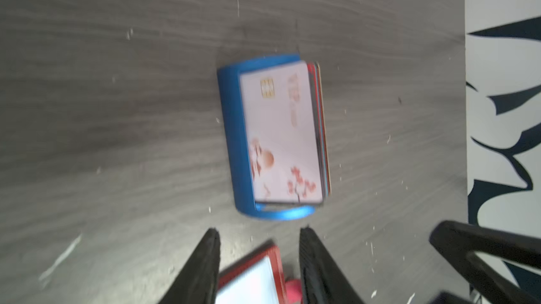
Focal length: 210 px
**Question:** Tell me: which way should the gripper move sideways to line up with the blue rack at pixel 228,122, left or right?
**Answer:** left

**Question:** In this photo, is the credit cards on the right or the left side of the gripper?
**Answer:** right

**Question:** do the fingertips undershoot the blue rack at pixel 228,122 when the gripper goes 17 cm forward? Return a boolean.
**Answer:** false

